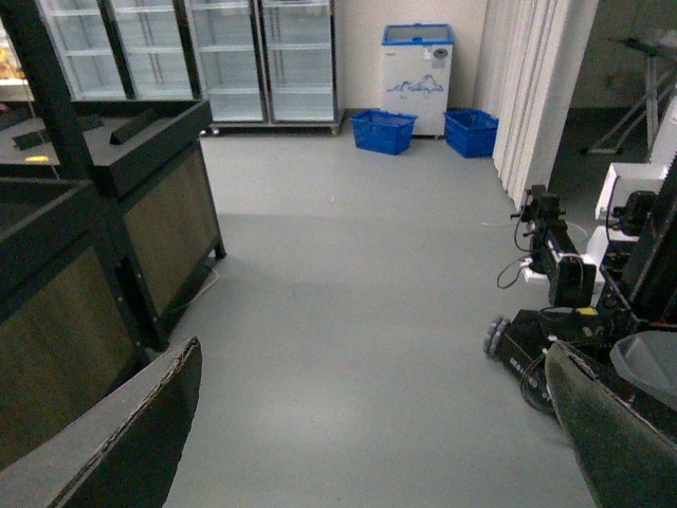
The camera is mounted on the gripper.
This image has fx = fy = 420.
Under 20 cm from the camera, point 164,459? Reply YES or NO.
YES
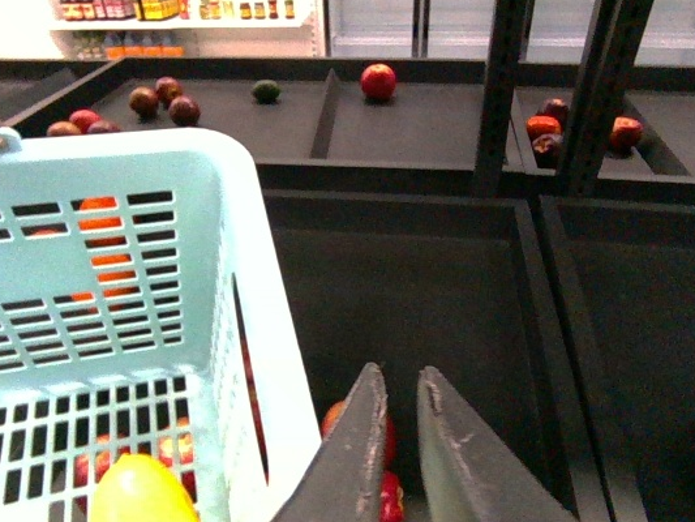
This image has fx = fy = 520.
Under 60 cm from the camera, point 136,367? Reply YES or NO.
YES
